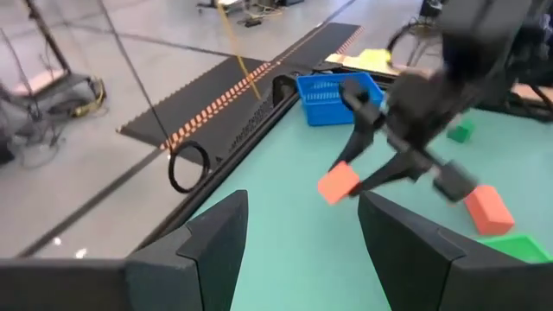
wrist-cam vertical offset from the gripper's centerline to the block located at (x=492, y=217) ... 12.7 centimetres down.
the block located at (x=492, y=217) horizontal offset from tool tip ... 25.1 centimetres to the right.
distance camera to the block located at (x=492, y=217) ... 33.7 centimetres.
